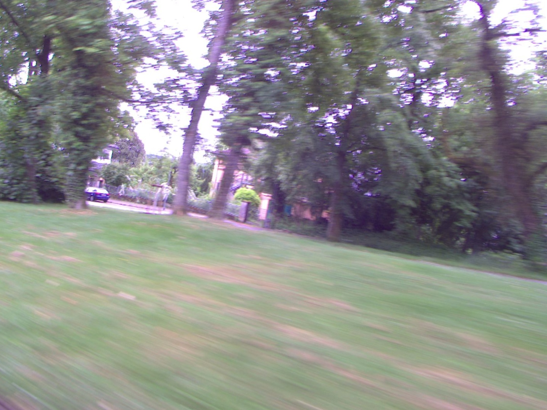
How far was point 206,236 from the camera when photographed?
28.8ft

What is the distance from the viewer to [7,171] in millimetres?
14860

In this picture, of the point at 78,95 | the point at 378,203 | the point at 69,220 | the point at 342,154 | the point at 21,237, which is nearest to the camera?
the point at 21,237

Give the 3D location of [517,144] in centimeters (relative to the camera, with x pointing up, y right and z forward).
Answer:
(228, 957, 1570)

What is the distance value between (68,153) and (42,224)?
4474 mm

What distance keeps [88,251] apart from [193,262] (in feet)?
6.36

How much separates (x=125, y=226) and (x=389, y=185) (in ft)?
49.2

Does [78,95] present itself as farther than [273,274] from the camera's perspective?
Yes

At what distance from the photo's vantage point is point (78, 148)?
469 inches

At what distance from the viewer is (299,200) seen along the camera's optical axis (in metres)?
29.8

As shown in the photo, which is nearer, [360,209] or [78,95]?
[78,95]

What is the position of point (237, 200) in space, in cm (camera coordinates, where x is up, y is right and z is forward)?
(45, -364, 3819)

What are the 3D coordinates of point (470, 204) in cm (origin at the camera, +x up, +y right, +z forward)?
(3, 1179, 2379)

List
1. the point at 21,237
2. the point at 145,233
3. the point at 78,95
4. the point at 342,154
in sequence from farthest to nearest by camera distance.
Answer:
the point at 342,154 > the point at 78,95 > the point at 145,233 > the point at 21,237

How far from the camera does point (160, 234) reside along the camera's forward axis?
338 inches

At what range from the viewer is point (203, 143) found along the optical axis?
1267 cm

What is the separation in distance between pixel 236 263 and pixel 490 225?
22.6 meters

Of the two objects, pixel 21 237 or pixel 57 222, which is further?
pixel 57 222

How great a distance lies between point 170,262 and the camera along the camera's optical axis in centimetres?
637

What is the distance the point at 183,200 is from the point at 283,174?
12.7 m

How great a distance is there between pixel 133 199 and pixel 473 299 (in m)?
41.5

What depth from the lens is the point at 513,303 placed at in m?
5.41

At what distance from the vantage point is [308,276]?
5984mm
